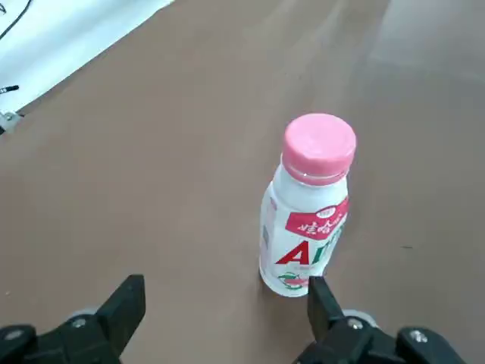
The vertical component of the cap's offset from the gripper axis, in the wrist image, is 72 mm up.
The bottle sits 202 mm from the camera.
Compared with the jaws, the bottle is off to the right.
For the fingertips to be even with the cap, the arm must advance 13 mm.
